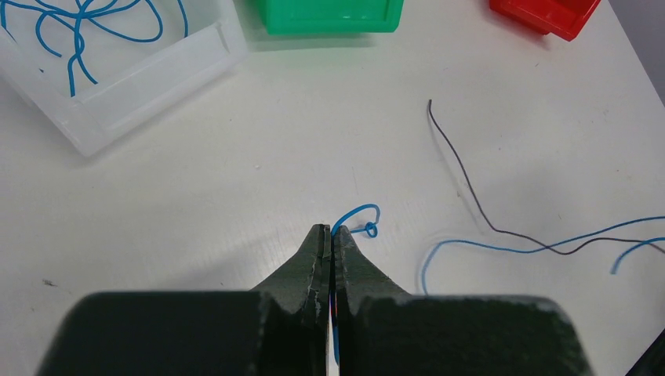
Q1. Which one's further back, the spot at x=565, y=183 or the spot at x=511, y=256?
A1. the spot at x=565, y=183

Q2. Report the point-to-point distance between the spot at x=509, y=125 and the spot at x=152, y=202. Round it.
A2. about 35 centimetres

Q3. What depth does the camera see the spot at x=509, y=125 at? Round it.
A3. about 37 centimetres

Q4. I'm checking: the spot at x=213, y=83 further than 10 centimetres from the camera? Answer yes or no.
A4. yes

